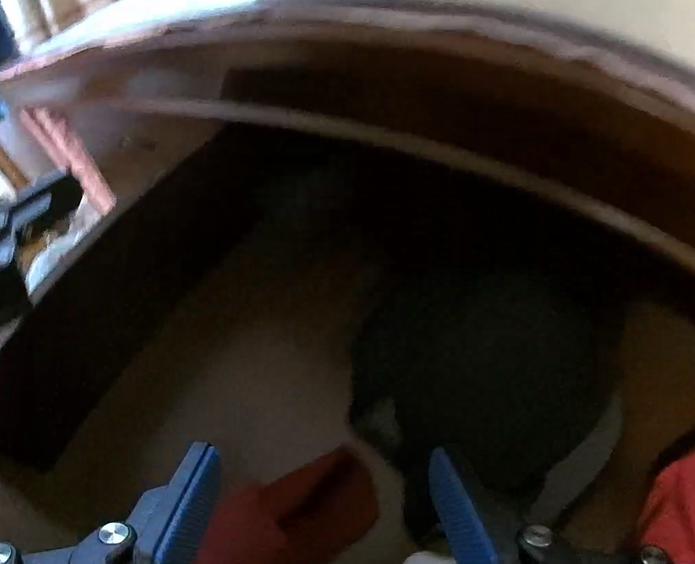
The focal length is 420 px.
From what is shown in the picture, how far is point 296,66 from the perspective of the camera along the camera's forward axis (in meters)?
0.135

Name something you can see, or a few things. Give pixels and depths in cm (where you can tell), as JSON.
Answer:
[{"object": "dark wooden drawer", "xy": [91, 308], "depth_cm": 17.8}, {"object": "large black garment", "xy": [490, 363]}, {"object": "small red garment", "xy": [291, 527]}]

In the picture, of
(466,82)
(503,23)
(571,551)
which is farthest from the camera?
(466,82)

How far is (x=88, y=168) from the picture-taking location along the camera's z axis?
489mm

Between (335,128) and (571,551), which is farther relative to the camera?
(335,128)

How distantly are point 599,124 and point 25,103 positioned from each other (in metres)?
0.461

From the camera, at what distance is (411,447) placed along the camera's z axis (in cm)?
15.8

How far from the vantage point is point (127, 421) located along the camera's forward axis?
0.187 meters

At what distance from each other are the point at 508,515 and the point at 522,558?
12 millimetres

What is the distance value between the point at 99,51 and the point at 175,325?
165mm

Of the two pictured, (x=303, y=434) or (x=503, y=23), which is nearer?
(x=503, y=23)

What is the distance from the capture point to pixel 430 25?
0.097 meters

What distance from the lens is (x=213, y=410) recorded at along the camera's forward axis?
18.6 cm

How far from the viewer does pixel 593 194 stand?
0.366 feet

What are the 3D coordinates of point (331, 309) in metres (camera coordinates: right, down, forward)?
(-0.008, 0.014, 0.217)

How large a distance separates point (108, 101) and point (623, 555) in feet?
1.066

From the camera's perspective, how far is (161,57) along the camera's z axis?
0.164 meters

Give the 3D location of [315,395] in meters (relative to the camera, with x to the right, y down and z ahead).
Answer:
(-0.014, 0.051, 0.186)
